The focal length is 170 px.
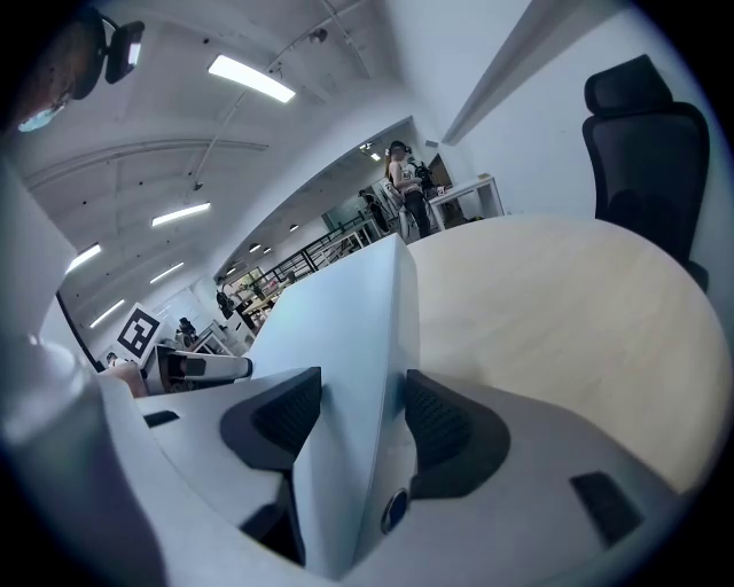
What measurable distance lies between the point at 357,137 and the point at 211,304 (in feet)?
24.912

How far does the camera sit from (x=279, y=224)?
4.933 meters

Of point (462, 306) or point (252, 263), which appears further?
point (252, 263)

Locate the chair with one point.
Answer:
(642, 127)

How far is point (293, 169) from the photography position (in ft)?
10.065

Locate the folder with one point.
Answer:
[344, 321]

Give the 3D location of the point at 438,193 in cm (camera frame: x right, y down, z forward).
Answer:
(90.8, -111.0, 178.9)

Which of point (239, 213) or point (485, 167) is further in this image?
point (239, 213)

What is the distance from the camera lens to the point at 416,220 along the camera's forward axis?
82.66 inches

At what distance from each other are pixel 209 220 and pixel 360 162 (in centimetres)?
512.4

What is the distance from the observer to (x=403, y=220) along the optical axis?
206.4cm

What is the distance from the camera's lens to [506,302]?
9.47 inches

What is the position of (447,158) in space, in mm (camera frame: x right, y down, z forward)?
(1438, -2144, 2312)

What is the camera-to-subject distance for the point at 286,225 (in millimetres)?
4936

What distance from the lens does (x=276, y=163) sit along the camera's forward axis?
120.81 inches

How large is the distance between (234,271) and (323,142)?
210.35 inches

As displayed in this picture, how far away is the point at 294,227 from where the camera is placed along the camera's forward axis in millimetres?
4950

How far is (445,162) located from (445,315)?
326.1 cm

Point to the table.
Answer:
(551,299)

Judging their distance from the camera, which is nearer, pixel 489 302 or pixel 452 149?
pixel 489 302
